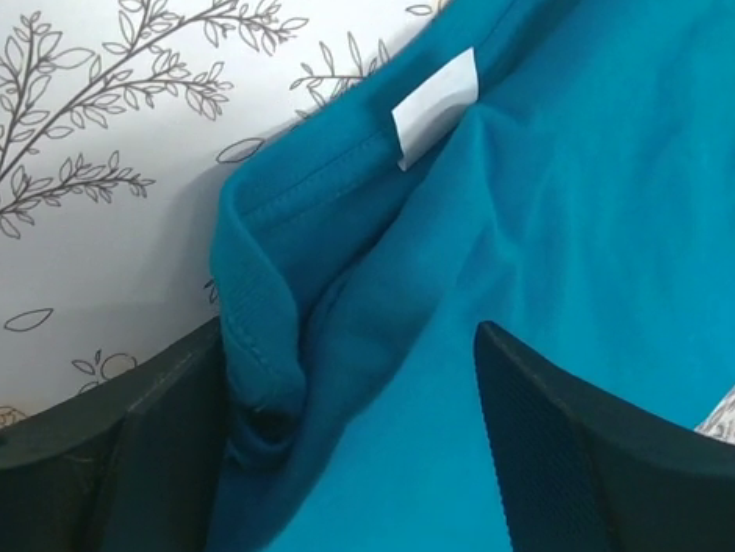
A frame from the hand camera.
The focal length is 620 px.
the spot at (194, 405) observed depth ... 111 millimeters
the spot at (344, 260) observed depth ... 151 millimeters
the spot at (49, 122) observed depth ... 109 millimeters
the spot at (38, 64) observed depth ... 105 millimeters
the spot at (663, 448) observed depth ... 73 millimeters
the spot at (260, 512) observed depth ... 135 millimeters
lens-to-spot at (16, 224) distance ... 114 millimeters
distance from the spot at (260, 512) to the spot at (49, 122) ... 91 millimeters
